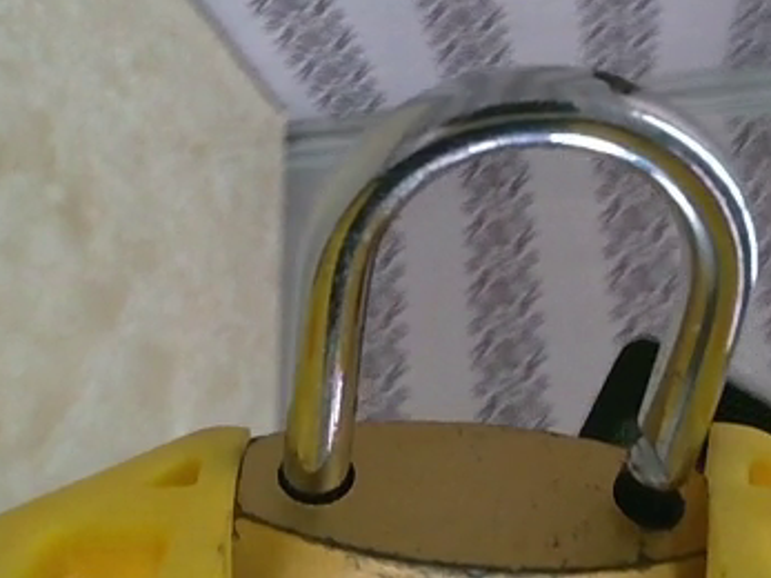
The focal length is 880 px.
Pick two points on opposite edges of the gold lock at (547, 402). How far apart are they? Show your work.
Physical size ~ 3.8 cm
Opposite edges: (301, 361), (707, 429)
Size in pixels = sqrt((707 - 301)**2 + (429 - 361)**2) = 412 px
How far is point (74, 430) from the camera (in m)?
0.469
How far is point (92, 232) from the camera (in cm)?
50.8
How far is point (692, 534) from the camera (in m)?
0.085
